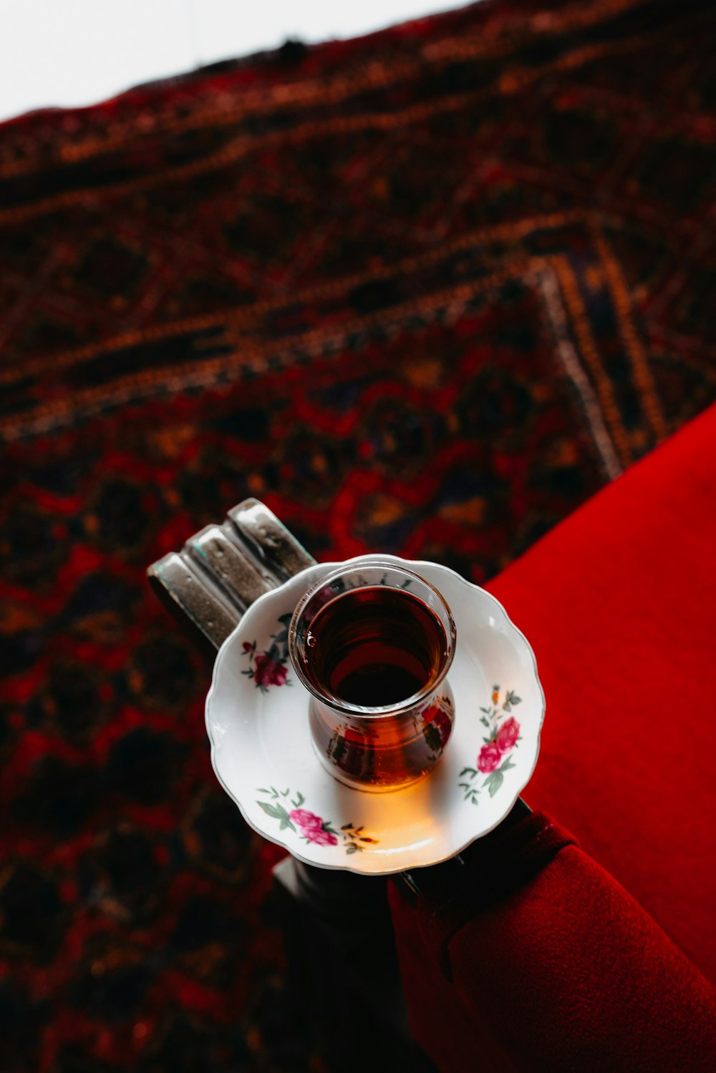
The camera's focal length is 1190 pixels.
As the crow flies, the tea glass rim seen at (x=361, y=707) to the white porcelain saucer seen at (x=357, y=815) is 47 mm.
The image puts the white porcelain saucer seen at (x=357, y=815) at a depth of 401 mm.
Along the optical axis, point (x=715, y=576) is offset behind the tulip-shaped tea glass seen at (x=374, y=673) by 120 mm.
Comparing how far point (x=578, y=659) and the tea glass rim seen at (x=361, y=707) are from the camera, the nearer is the tea glass rim seen at (x=361, y=707).
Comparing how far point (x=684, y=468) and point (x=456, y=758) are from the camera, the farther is point (x=684, y=468).
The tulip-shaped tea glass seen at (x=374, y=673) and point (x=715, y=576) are 199 mm apart.
